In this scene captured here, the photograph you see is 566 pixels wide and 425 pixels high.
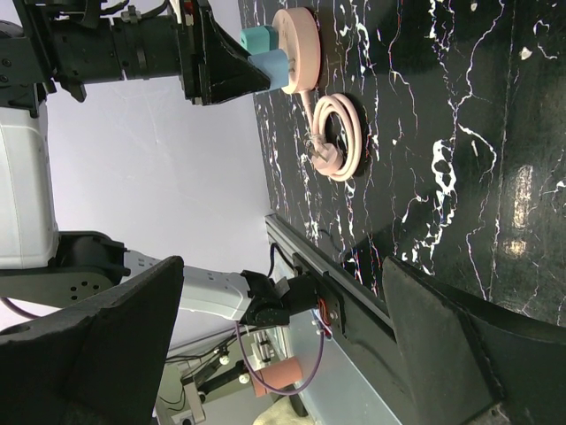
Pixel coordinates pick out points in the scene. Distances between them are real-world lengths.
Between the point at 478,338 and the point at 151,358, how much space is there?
0.096m

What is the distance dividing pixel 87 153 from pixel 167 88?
0.697 feet

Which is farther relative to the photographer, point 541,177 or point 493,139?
point 493,139

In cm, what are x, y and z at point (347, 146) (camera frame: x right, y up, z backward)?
(7.2, 8.2, -41.0)

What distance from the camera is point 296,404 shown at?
2.257 m

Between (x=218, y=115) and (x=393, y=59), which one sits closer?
(x=393, y=59)

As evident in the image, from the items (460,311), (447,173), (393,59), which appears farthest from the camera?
(393,59)

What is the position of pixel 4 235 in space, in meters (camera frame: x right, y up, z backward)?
(-0.267, -0.018, -0.324)

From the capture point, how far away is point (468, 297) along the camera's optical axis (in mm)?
95

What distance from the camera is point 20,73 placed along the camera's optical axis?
0.955 feet

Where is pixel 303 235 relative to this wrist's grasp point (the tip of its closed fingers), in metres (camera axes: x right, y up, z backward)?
(0.034, -0.017, -0.494)

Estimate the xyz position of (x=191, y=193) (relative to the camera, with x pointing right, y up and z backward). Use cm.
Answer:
(-22.2, 5.3, -81.0)

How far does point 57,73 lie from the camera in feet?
1.033

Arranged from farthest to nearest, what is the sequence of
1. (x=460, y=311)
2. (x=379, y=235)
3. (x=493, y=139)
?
(x=379, y=235) > (x=493, y=139) > (x=460, y=311)

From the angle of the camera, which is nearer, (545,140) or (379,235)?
(545,140)

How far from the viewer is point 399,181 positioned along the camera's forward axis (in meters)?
0.331

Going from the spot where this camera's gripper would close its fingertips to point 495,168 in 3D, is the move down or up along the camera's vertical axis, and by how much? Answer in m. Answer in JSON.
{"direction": "up", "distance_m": 0.051}

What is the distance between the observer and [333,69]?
0.396m

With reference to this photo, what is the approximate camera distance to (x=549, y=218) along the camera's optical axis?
203mm

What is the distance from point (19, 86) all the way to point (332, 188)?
1.158 ft

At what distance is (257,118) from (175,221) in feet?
1.015

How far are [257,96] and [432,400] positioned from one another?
2.211ft

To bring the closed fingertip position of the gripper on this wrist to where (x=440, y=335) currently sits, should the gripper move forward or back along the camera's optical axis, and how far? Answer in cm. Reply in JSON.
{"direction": "back", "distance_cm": 5.7}

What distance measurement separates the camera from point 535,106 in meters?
0.196

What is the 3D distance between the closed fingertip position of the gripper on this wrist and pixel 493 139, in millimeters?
173

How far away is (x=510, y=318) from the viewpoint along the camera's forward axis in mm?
79

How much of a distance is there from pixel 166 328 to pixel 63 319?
1.91 inches
